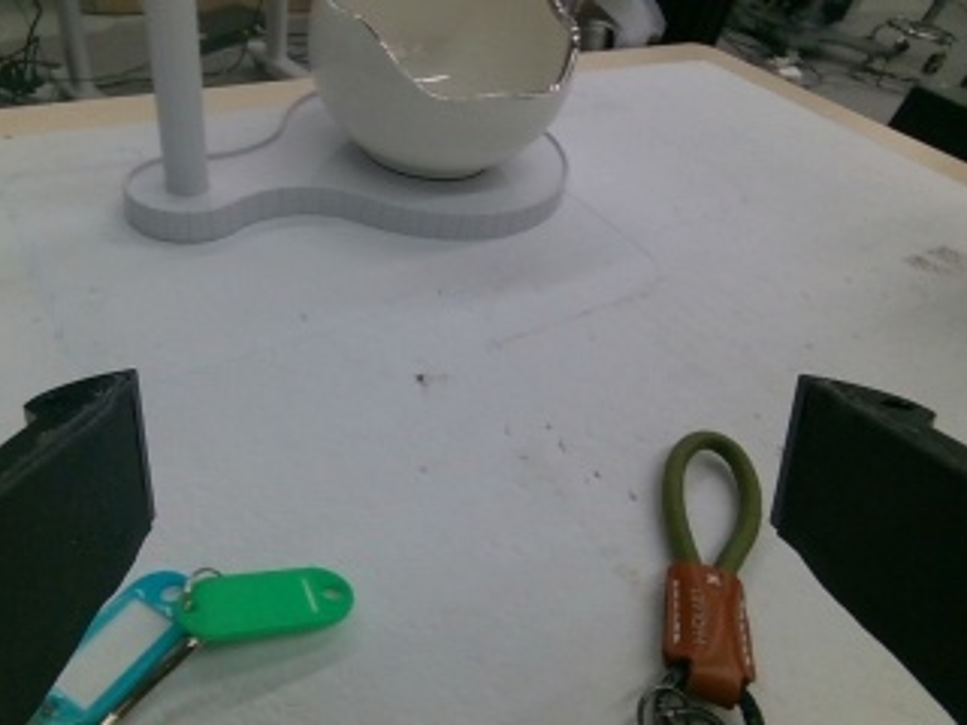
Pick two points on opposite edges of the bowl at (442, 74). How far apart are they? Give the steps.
True size ≈ 12.0 cm
Opposite edges: (318, 89), (566, 89)
Size in the image = 566 − 318 = 248 px
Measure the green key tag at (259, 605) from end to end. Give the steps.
True size ≈ 4.7 cm
Opposite edges: (176, 613), (351, 597)
Size in the image = √((351 − 176)² + (613 − 597)²) = 176 px
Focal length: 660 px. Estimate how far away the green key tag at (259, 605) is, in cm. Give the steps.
Depth = focal length × true size / size in the image = 660 × 4.7 / 176 = 17.6 cm
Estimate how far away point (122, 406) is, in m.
0.086
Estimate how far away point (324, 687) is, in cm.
17.1
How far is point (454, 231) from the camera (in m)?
0.332
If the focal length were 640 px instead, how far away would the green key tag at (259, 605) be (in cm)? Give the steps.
Depth = focal length × true size / size in the image = 640 × 4.7 / 176 = 17.1 cm
